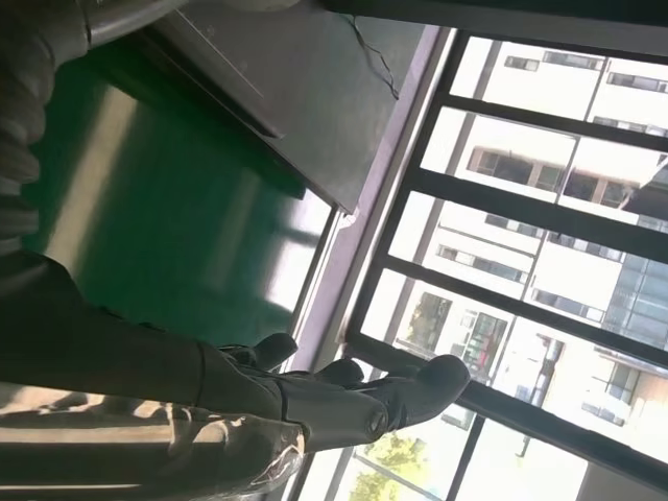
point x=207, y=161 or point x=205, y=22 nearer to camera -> point x=205, y=22
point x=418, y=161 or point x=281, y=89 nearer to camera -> point x=281, y=89
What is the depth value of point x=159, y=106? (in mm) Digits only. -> 408
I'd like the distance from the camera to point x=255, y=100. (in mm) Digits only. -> 435
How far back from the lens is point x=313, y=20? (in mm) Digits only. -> 466
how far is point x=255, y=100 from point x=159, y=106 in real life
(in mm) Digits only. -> 87
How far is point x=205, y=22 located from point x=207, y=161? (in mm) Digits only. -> 158
